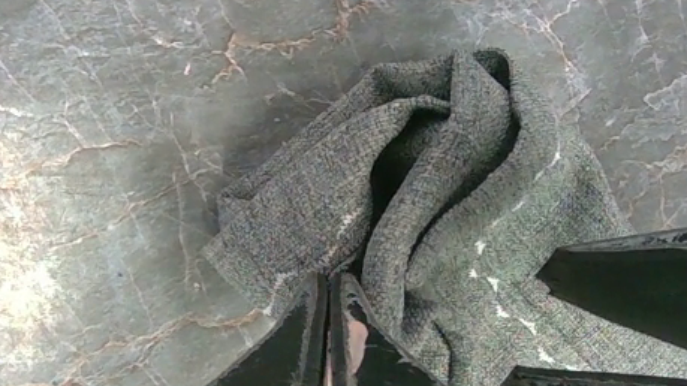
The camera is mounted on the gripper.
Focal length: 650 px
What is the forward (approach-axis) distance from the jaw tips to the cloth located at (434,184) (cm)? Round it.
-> 2 cm.
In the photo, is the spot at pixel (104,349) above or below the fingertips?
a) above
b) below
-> b
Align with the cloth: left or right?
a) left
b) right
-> b
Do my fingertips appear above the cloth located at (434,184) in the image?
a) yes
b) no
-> b
